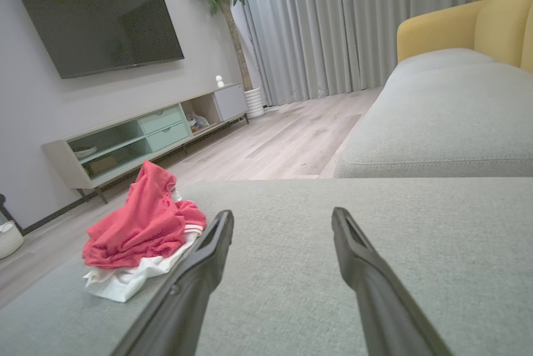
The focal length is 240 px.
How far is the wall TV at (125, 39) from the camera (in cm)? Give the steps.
Real size ~ 118.7 cm
Edge pixels: (41, 39), (177, 39)
Size in the image = 177 - 41 = 136 px
Depth = focal length * real size / size in the image = 240 * 118.7 / 136 = 209.5 cm
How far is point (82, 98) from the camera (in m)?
1.869
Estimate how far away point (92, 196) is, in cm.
201.1
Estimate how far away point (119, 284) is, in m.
0.279
